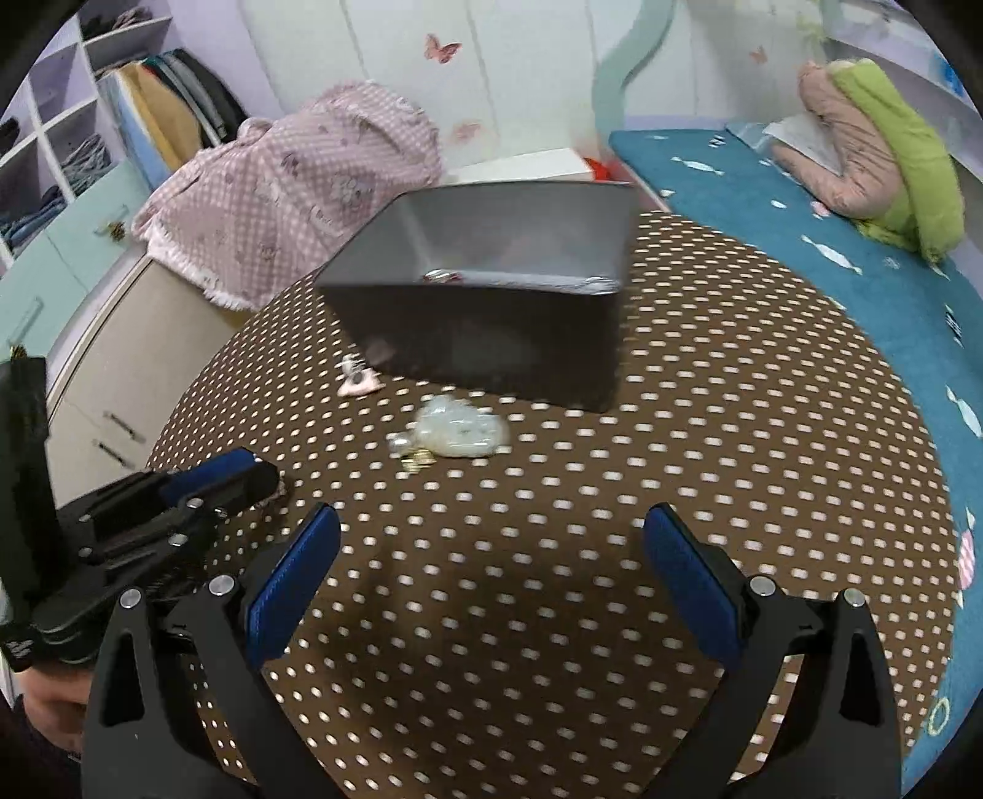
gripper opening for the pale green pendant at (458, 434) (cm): 2.6
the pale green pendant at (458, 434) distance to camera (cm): 16.9
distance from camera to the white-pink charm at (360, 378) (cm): 20.6
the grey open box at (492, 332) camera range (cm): 14.9
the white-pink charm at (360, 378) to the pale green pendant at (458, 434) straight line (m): 0.075
